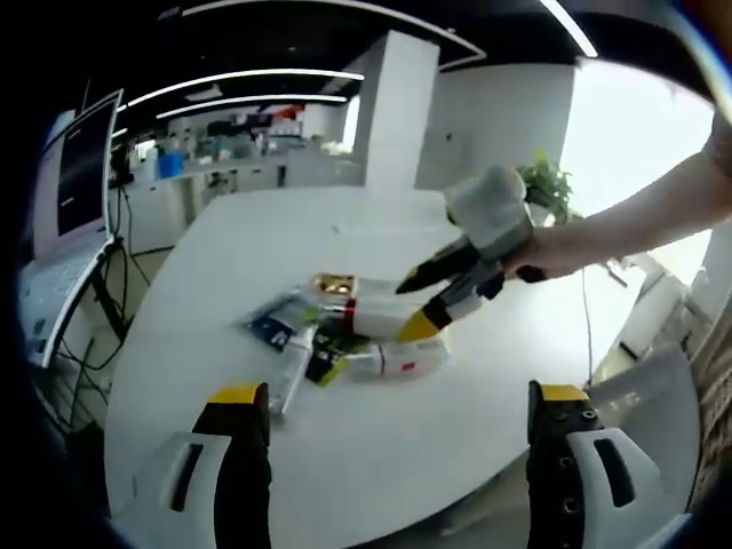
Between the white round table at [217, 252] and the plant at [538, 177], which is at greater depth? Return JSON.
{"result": "plant"}
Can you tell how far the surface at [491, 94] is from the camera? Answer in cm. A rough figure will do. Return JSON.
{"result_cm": 210}
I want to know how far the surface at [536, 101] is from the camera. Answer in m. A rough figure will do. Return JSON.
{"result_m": 1.70}
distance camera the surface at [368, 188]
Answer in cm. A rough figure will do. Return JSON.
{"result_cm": 114}
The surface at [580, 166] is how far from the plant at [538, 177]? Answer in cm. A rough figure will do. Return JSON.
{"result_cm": 159}
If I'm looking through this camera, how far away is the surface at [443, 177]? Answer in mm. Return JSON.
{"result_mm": 3123}
